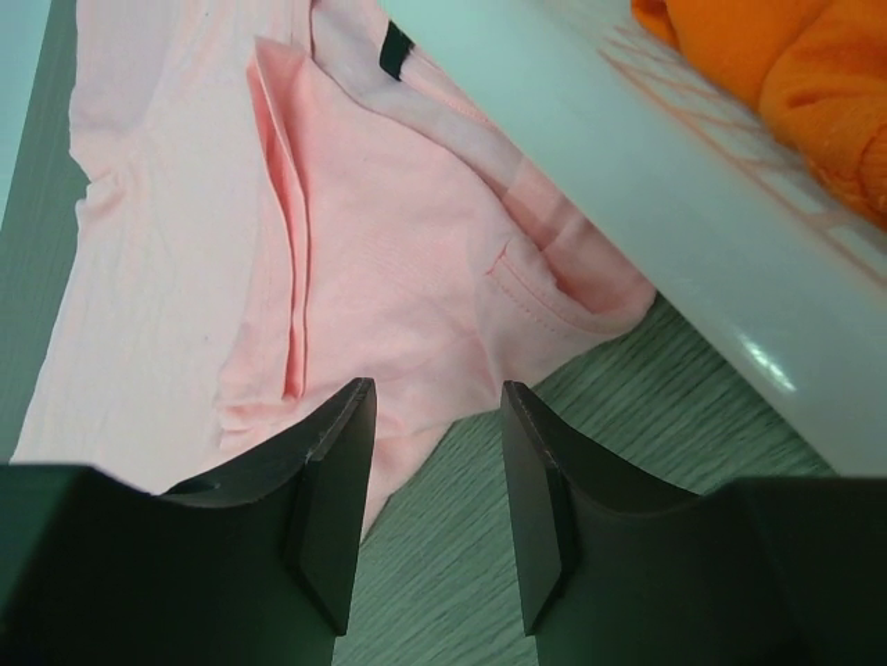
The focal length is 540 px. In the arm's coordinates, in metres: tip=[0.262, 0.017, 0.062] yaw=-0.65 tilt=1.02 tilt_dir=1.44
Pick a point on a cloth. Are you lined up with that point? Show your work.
Cloth: at (805, 61)
Spot straight below the gripper: (529, 379)
Error right in the picture ≈ 0.084 m
Error up in the picture ≈ 0.070 m
Picture right, in the arm's axes = (cos(yaw), sin(yaw)) = (cos(-0.65), sin(-0.65)) = (0.796, -0.605)
Picture up, in the arm's axes = (-sin(yaw), cos(yaw)) = (0.605, 0.796)
Move = error right × picture right + error up × picture up = 0.084 × (0.796, -0.605) + 0.070 × (0.605, 0.796) = (0.109, 0.005) m
Target = tip + move = (0.262, 0.017) + (0.109, 0.005) = (0.371, 0.022) m
Distance to move = √(0.109² + 0.005²) = 0.109 m
Lined up (within 0.02 m)? 0.109 ≥ 0.02, so no
